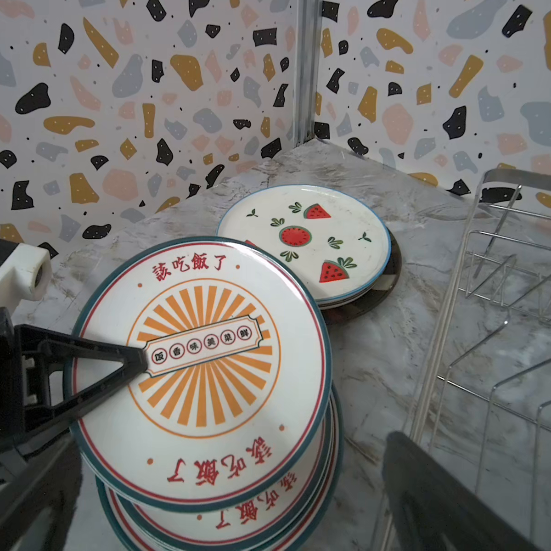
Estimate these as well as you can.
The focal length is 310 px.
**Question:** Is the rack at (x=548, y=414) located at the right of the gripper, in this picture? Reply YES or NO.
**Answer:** YES

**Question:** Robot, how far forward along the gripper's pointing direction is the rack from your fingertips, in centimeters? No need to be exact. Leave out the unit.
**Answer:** 11

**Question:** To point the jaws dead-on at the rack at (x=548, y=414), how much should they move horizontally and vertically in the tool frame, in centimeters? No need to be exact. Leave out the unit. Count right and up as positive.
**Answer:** (26, -12)

